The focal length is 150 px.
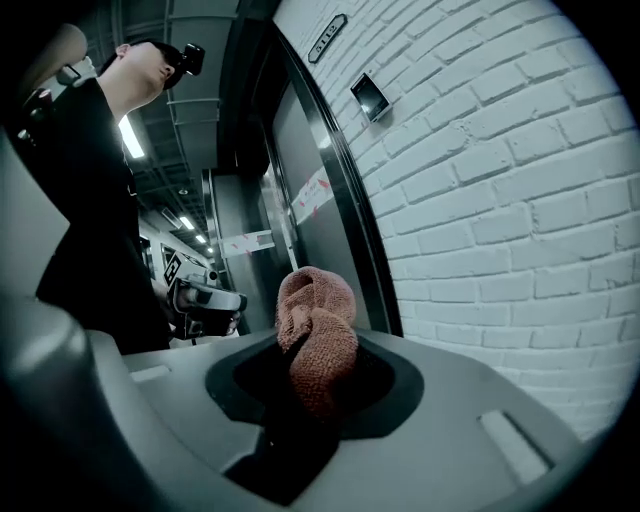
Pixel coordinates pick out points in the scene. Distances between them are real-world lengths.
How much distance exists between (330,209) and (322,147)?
441 mm

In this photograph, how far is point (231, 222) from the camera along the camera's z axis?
2000mm

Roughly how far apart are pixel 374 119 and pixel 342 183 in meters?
0.203

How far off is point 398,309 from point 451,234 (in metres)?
0.266

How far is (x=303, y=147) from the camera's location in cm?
97.8

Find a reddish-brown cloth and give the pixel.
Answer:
(315, 335)

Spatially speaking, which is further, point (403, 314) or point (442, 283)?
point (403, 314)

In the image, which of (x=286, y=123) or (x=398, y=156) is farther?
(x=286, y=123)

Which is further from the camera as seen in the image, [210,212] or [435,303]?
[210,212]

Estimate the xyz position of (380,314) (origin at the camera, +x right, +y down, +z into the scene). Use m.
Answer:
(0.187, 0.189, 0.438)

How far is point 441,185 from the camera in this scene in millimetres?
260

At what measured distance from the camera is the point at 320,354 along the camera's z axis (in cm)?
7.5

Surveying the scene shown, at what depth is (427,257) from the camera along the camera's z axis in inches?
12.87

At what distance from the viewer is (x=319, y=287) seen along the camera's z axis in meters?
0.109

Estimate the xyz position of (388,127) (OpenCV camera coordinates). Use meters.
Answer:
(0.176, -0.330, 0.306)

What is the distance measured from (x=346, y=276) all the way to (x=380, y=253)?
505 mm

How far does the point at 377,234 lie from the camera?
1.377 ft

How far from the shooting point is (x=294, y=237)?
1346 mm
